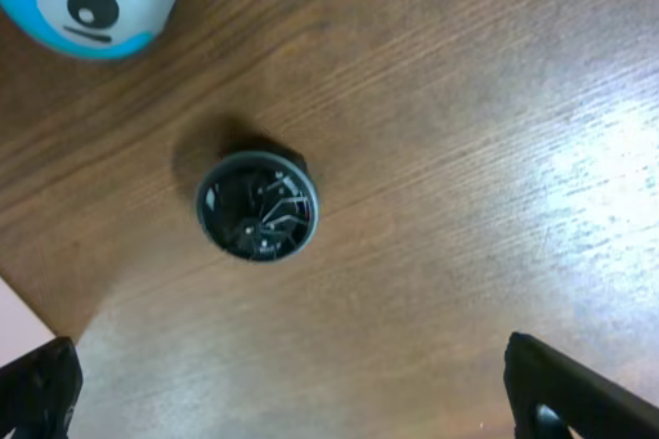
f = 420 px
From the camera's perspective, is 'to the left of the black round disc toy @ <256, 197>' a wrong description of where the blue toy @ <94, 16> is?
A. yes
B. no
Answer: B
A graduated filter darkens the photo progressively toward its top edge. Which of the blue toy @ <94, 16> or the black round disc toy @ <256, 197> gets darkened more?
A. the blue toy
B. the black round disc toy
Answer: A
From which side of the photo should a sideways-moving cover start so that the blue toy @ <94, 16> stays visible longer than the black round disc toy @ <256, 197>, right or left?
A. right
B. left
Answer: A
